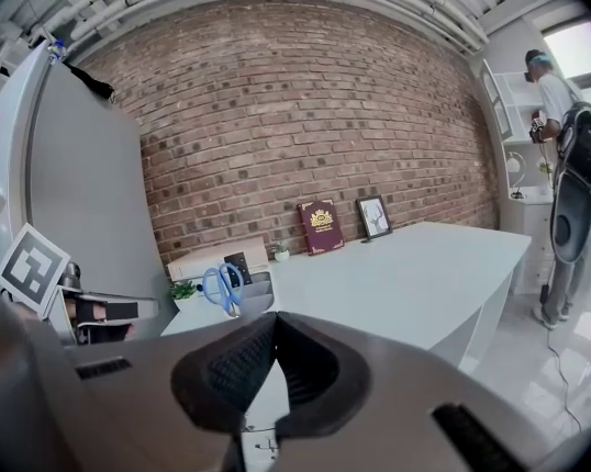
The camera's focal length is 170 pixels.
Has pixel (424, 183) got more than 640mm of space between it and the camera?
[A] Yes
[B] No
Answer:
A
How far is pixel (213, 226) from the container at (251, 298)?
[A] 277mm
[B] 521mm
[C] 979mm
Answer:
B
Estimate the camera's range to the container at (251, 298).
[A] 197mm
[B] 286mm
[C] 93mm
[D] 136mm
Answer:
B
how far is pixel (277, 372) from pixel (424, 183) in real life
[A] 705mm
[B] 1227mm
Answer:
B
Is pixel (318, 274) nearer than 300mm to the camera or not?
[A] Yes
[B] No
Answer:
B
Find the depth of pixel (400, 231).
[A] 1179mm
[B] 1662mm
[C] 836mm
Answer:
C
